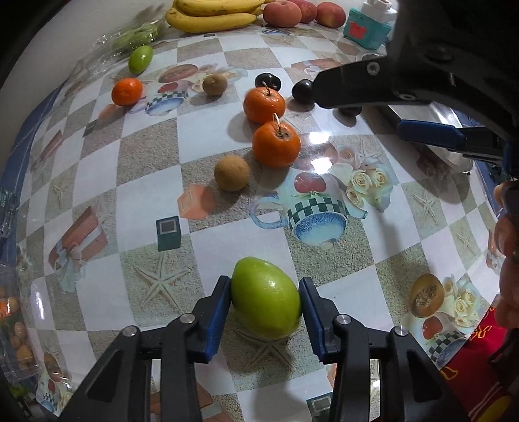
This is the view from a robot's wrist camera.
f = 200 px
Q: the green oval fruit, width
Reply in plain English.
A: The green oval fruit: about 3.8 centimeters.
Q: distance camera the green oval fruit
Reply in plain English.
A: Roughly 9.6 centimeters.
